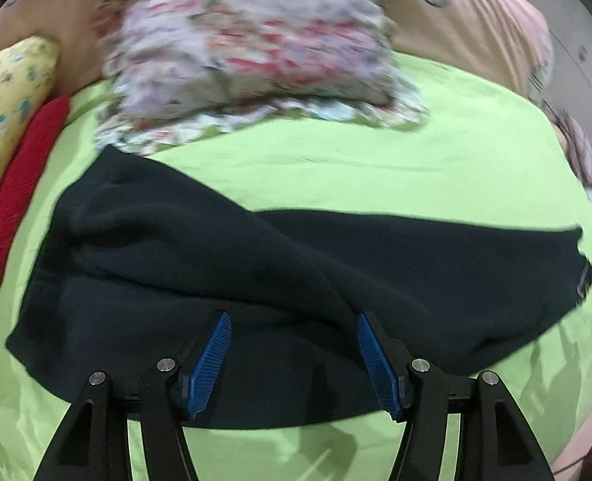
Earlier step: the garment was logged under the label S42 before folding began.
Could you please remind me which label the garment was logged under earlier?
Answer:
Label S42
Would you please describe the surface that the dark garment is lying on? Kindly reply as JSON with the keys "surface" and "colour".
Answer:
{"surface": "sheet-covered bed or similar soft surface", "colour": "light green"}
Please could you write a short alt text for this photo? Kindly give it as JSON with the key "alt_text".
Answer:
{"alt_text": "Two black grippers with blue pads in front of a loosely folded dark garment on a light green sheet, with patterned cushions behind."}
Camera distance of the lime green bed sheet at (340,166)?
Answer:
about 25.0 centimeters
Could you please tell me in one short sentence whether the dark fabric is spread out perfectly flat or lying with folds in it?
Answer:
The dark fabric is lying with folds in it.
